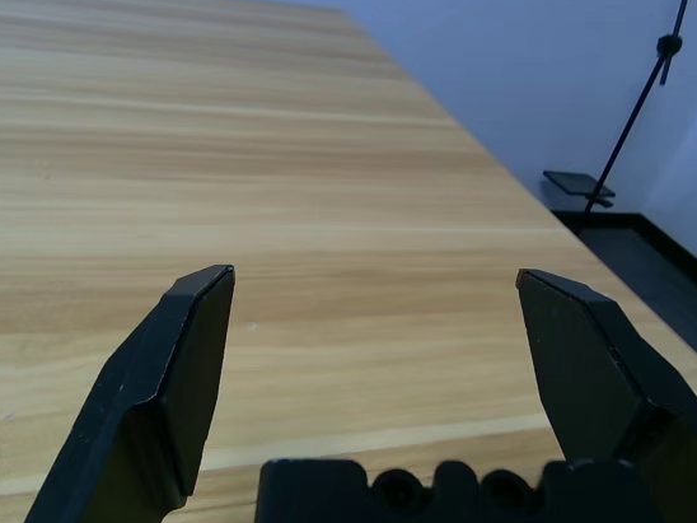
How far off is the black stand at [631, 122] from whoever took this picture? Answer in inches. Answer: 57.7in
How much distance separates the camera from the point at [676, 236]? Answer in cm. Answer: 163.0cm
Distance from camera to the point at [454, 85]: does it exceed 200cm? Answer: No
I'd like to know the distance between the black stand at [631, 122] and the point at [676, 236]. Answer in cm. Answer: 42.8cm
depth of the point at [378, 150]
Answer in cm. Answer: 44.6cm
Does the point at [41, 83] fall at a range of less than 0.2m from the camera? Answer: No
